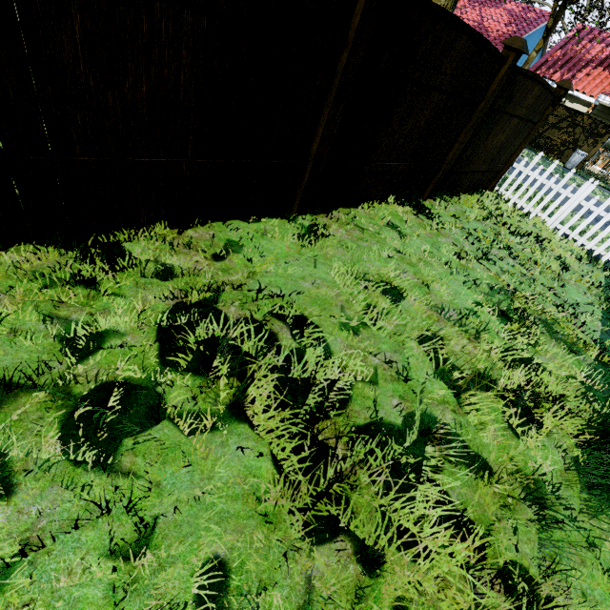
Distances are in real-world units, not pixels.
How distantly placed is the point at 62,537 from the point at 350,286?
7.75 feet

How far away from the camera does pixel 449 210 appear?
5.46 metres

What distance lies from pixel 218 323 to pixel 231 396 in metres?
0.55

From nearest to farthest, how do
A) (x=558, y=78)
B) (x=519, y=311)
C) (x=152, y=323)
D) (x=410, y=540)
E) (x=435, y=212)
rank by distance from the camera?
(x=410, y=540) < (x=152, y=323) < (x=519, y=311) < (x=435, y=212) < (x=558, y=78)

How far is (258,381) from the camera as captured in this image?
1.86 m

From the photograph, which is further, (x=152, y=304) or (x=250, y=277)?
(x=250, y=277)

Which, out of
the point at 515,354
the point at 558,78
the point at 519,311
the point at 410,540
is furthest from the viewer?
the point at 558,78

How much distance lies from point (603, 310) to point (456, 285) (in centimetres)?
270

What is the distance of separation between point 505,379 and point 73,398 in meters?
3.08

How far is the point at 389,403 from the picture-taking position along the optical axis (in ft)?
6.94

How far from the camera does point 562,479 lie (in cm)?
212

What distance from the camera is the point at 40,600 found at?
3.50 ft

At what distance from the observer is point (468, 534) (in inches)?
66.1

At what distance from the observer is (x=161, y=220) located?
2574 millimetres

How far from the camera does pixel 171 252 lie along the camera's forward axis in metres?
2.47

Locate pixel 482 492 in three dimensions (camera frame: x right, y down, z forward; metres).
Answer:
(1.06, 1.12, 1.83)

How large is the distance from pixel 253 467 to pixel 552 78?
1181 inches

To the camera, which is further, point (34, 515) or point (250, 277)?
point (250, 277)

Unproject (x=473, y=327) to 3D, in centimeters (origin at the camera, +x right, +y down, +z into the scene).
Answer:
(158, 21, 286)

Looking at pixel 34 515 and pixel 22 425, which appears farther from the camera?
pixel 22 425

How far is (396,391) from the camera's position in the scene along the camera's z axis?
2.21 metres

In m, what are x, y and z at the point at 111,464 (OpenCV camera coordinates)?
(-0.88, 0.72, 1.38)

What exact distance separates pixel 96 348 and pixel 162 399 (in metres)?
0.50
